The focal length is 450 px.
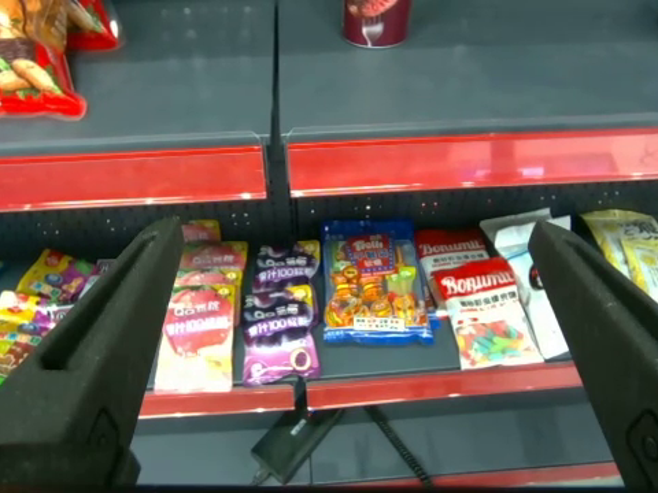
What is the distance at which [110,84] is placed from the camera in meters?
0.376

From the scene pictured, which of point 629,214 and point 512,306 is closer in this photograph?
point 512,306

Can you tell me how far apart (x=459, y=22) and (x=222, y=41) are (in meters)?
0.238

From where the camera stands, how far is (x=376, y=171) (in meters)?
0.325

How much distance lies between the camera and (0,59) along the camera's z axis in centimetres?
32.8

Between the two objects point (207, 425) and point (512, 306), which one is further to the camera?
point (207, 425)

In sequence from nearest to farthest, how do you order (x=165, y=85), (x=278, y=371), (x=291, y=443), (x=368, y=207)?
(x=165, y=85) → (x=278, y=371) → (x=368, y=207) → (x=291, y=443)

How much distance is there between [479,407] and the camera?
3.064 ft

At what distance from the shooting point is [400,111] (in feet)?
1.095

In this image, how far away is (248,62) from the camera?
399mm

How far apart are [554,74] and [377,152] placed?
7.15 inches

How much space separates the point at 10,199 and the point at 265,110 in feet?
0.656

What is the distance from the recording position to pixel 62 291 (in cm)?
71.6

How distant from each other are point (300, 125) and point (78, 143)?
15.9 cm

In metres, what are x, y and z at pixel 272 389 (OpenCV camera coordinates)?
(-0.075, 0.191, 0.588)

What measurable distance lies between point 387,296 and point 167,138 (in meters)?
0.419

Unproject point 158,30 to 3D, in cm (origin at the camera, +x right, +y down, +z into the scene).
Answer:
(-17.2, -21.8, 45.1)

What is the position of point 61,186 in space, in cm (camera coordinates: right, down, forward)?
(-19.5, -4.3, 32.2)

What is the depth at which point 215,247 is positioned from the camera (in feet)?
2.411

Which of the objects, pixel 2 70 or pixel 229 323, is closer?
pixel 2 70

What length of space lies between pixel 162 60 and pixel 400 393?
1.630 feet

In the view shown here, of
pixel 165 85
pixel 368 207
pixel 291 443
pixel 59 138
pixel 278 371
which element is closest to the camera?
pixel 59 138

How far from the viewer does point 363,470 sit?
0.879 metres
